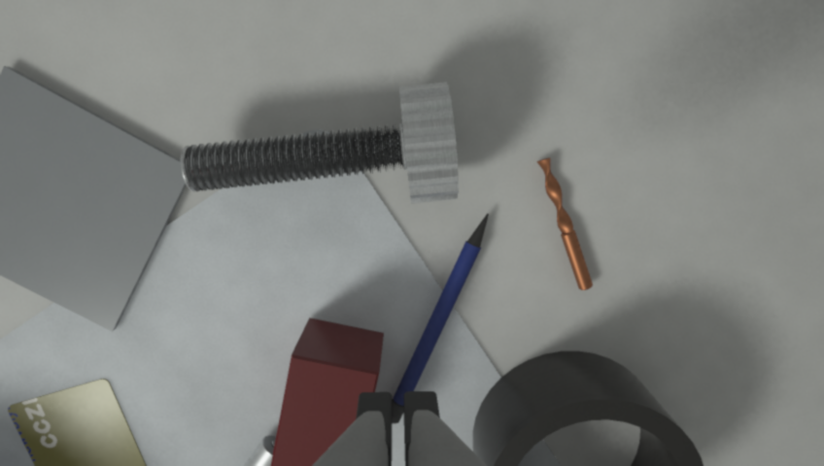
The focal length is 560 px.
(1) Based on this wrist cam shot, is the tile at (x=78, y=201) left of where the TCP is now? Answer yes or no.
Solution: yes
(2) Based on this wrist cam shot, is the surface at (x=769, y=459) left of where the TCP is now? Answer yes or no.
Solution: no
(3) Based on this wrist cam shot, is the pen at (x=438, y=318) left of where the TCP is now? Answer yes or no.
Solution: no
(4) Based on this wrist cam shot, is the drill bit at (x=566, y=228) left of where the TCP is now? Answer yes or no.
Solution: no
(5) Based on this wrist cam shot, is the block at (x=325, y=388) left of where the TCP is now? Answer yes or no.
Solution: yes
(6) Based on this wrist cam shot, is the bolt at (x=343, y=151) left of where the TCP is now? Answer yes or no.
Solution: yes
